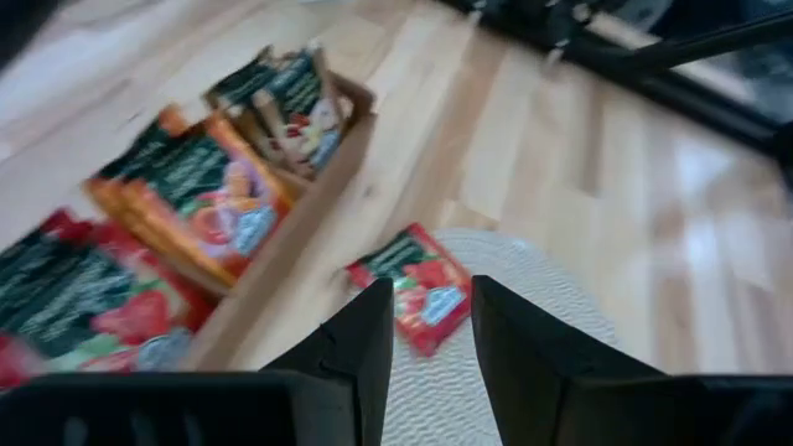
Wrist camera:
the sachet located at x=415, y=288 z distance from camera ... 0.253 m.
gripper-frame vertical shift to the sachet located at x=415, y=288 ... 0.067 m down.
